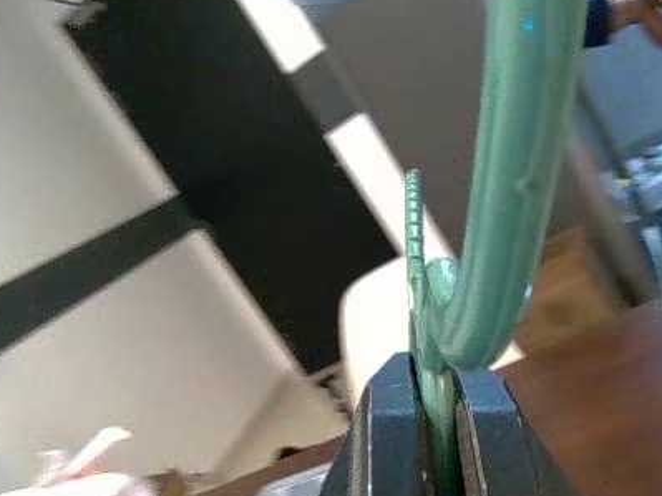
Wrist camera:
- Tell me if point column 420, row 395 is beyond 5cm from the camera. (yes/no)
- yes
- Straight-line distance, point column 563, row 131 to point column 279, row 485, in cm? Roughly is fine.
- 63cm
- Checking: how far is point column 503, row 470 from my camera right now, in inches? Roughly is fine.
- 3in
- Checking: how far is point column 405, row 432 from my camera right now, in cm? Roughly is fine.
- 8cm
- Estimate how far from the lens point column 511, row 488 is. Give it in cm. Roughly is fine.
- 7cm
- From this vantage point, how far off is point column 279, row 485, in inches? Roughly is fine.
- 25in
